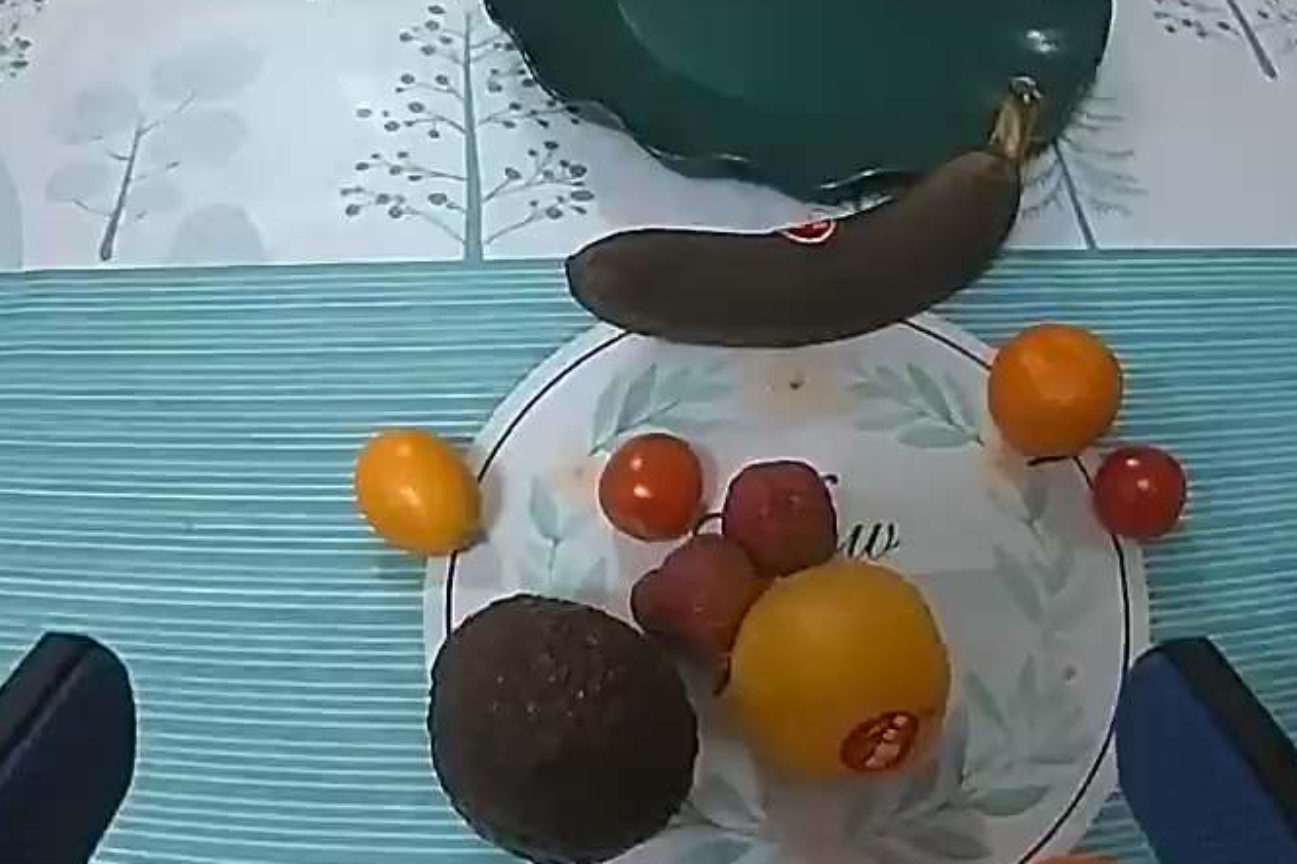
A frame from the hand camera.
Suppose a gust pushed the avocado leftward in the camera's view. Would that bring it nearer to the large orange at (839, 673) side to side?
No
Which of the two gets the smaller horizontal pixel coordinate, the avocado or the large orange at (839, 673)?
The avocado
